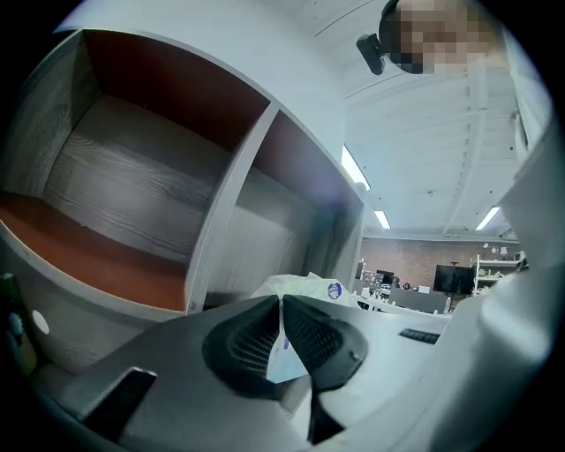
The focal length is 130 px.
<question>Which one is less deep in the scene, the spot at <326, 267> or the spot at <393, 237>? Return JSON.</question>
<answer>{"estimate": "spot at <326, 267>"}</answer>
<question>Which one is less deep in the scene, the spot at <317, 206> or the spot at <330, 122>? Return JSON.</question>
<answer>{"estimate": "spot at <317, 206>"}</answer>
<question>Which one is less deep in the scene, the spot at <346, 229> or the spot at <389, 196>? Return JSON.</question>
<answer>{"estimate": "spot at <346, 229>"}</answer>
<question>Let me know the depth of the spot at <204, 128>. Use centimeters. Return JSON.</question>
<answer>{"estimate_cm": 16.9}</answer>
